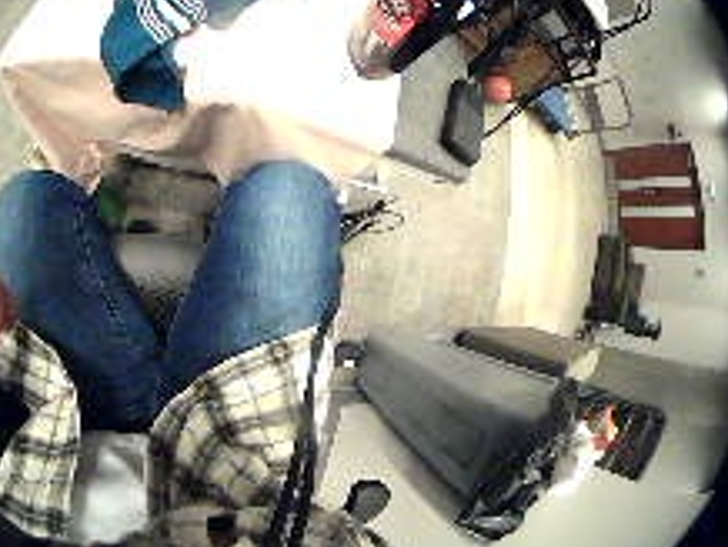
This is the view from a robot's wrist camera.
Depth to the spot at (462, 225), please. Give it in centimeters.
123.2 cm.

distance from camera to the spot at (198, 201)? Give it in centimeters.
79.2 cm.

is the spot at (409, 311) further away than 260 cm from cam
No.

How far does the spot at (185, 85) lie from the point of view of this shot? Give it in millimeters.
180 mm.

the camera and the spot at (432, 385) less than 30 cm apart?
No.

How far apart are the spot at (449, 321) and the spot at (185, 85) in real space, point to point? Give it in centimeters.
130.2 cm.

